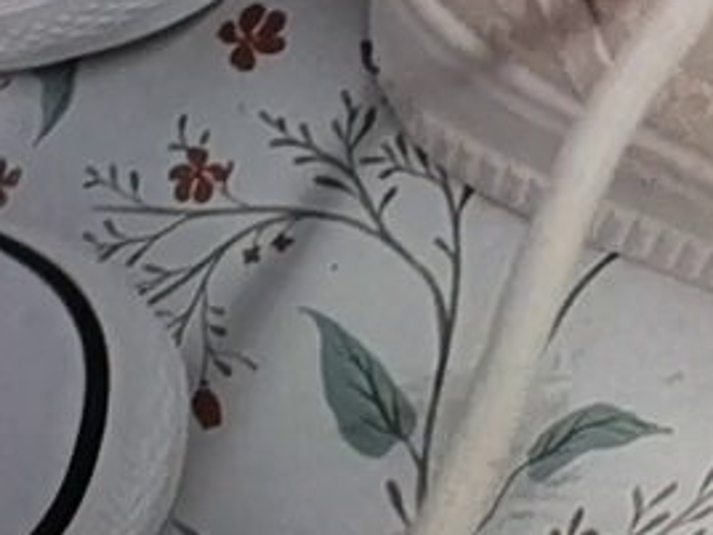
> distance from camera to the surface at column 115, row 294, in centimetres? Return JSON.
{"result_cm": 15.0}
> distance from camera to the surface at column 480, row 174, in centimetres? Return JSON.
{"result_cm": 17.1}
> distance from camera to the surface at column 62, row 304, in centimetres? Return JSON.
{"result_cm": 14.2}
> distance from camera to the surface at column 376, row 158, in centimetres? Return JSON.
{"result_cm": 18.6}
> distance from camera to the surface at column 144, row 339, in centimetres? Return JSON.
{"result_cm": 14.8}
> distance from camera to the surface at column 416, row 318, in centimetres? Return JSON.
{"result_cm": 17.4}
